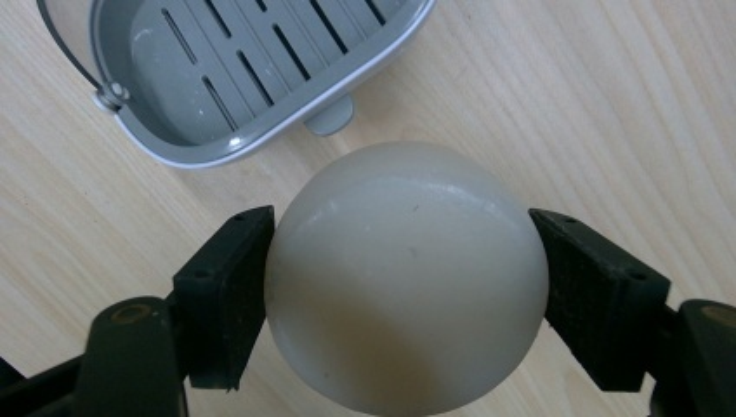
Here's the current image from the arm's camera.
Q1. Distance of the point at (49,75) from the lens (centimetres)?
A1. 17.4 centimeters.

Q2. Figure out the depth difference between the point at (210,66) and the closer point at (358,339)
Answer in centimetres.
A2. 7.0 centimeters.

Q3. In this picture, how far from the camera is the point at (394,131) (centimetres)?
A3. 18.2 centimeters.

